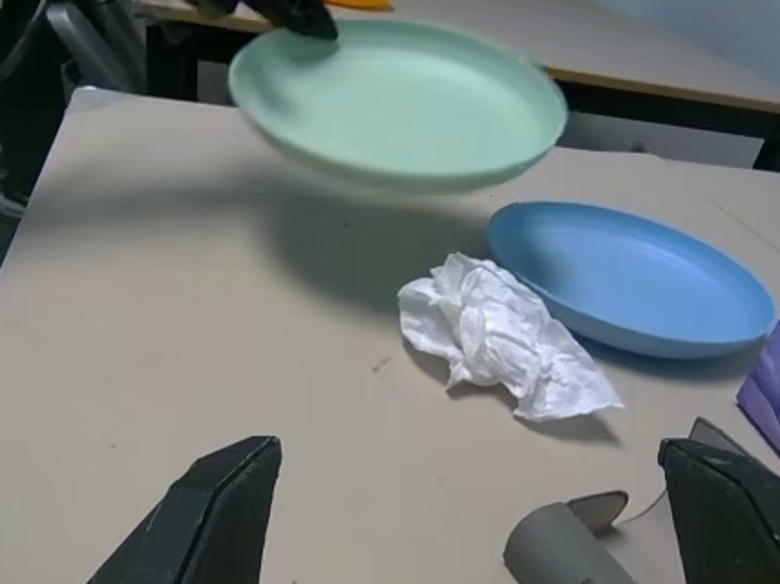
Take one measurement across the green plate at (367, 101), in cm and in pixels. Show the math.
Real size ≈ 18.3 cm
Edge pixels: (229, 84), (563, 126)
Apparent size = √((563 − 229)² + (126 − 84)²) = 337 px
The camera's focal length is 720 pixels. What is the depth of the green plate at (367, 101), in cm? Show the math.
Depth = focal length × real size / apparent size = 720 × 18.3 / 337 = 39.1 cm
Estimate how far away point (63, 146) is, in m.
0.487
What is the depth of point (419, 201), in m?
0.540
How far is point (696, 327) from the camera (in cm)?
44.0
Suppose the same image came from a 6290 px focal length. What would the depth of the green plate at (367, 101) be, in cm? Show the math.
Depth = focal length × real size / apparent size = 6290 × 18.3 / 337 = 341.6 cm
